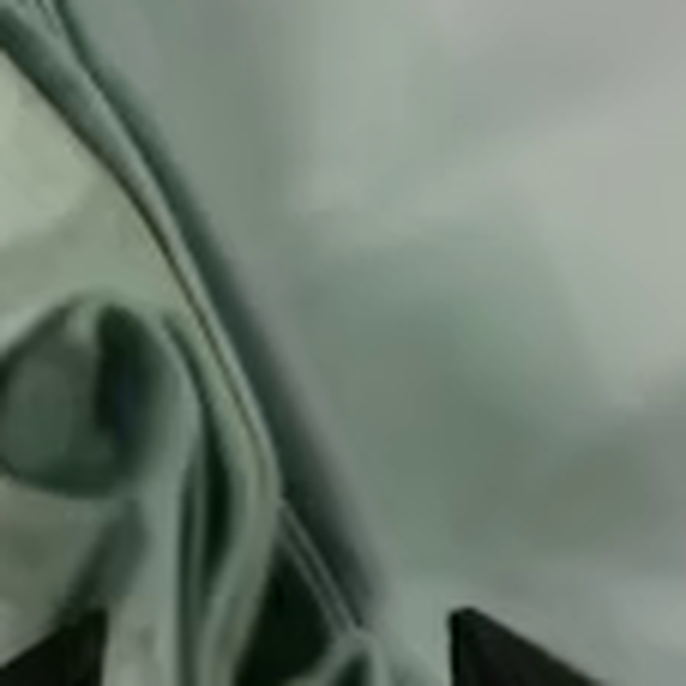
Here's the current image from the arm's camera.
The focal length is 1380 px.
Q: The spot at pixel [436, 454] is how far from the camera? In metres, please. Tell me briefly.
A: The camera sees the spot at pixel [436, 454] at a depth of 0.189 m.
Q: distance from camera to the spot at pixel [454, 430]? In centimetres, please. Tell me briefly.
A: Looking through the camera, the spot at pixel [454, 430] is about 18.5 cm away.
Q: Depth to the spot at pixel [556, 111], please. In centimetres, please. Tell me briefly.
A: The spot at pixel [556, 111] has a depth from the camera of 15.9 cm.
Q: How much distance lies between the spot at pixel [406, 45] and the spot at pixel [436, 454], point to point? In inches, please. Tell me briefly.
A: Between the spot at pixel [406, 45] and the spot at pixel [436, 454], the distance is 2.2 in.
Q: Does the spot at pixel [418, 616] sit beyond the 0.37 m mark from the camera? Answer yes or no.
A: no
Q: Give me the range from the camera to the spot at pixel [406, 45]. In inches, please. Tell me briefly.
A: In camera coordinates, the spot at pixel [406, 45] has a depth of 6.6 in.
